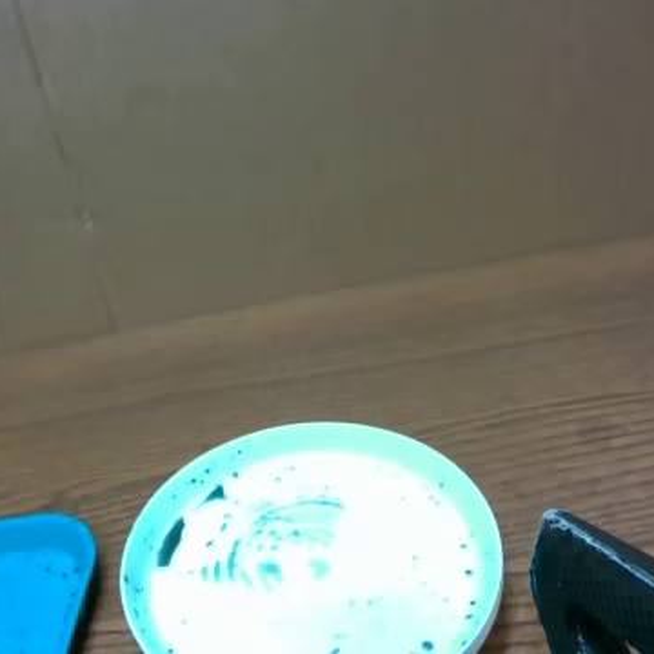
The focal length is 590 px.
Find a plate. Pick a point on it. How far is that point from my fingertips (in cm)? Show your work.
Where the fingertips would meet: pixel (246, 541), depth ≈ 9.5 cm
Plate: pixel (306, 535), depth ≈ 32.1 cm
Ahead = object depth - fingertip depth = 32.1 - 9.5 = 22.6 cm
Right of the fingertips ≈ 3.2 cm
Down from the fingertips ≈ 8.0 cm
Distance = sqrt(ahead^2 + right^2 + down^2) = sqrt(22.6^2 + 3.2^2 + 8.0^2) = 24.2 cm
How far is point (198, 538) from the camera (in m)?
0.329
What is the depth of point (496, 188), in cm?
57.9
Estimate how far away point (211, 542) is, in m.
0.325
